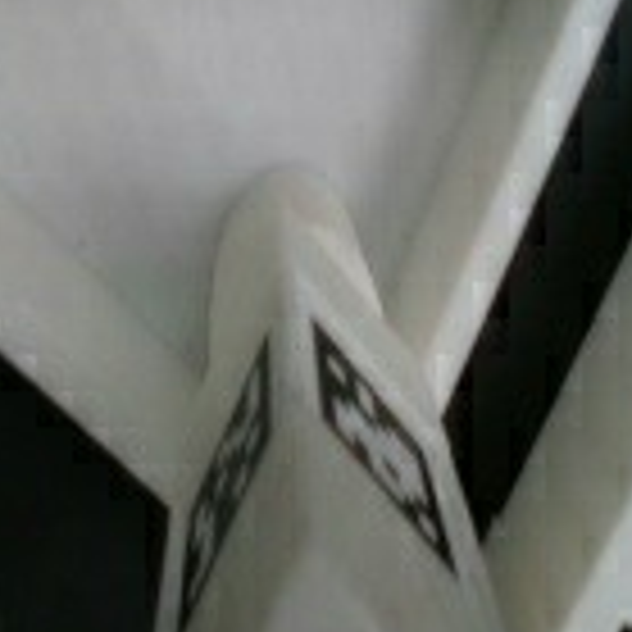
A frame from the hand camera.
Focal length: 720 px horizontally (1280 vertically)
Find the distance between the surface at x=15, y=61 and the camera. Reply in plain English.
I'd estimate 5.5 inches.
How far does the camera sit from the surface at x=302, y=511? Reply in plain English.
Somewhere near 2.5 inches.
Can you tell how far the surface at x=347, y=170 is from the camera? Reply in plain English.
Somewhere near 6.0 inches.
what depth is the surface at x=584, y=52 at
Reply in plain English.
Somewhere near 4.9 inches.
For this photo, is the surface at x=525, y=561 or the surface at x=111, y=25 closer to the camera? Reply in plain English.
I'd say the surface at x=111, y=25.
